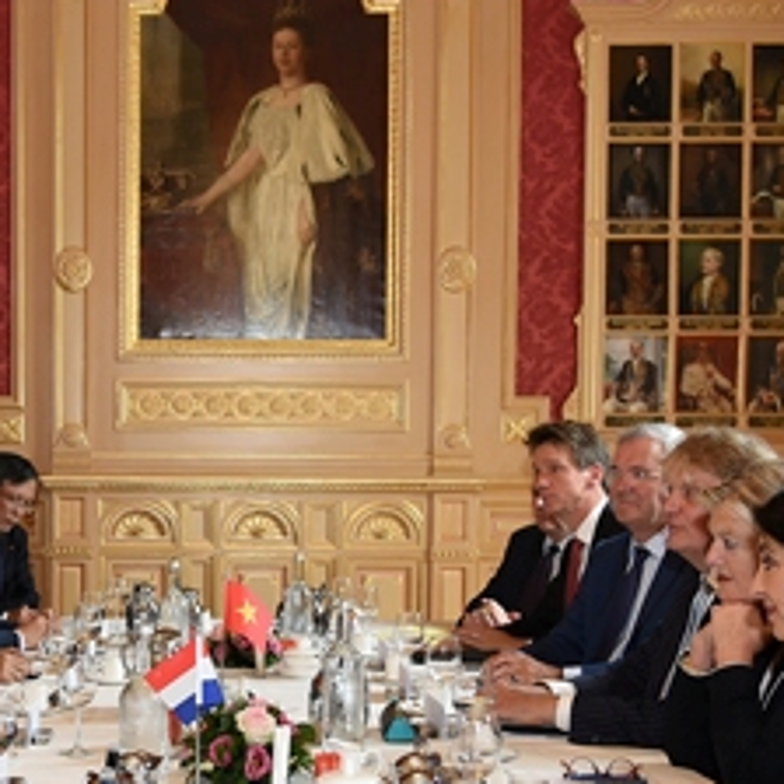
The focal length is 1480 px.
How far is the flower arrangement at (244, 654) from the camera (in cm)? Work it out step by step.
Edges: (208, 649), (282, 654)
Actual span ≈ 26.1 cm
Apparent span = √((282 - 208)² + (654 - 649)²) = 74 px
Depth = focal length · actual span / apparent span = 1480 · 26.1 / 74 = 522.0 cm
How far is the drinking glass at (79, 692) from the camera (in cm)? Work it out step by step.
Edges: (81, 643), (68, 757)
Actual span ≈ 33.8 cm
Apparent span = √((81 - 68)² + (757 - 643)²) = 115 px
Depth = focal length · actual span / apparent span = 1480 · 33.8 / 115 = 435.0 cm
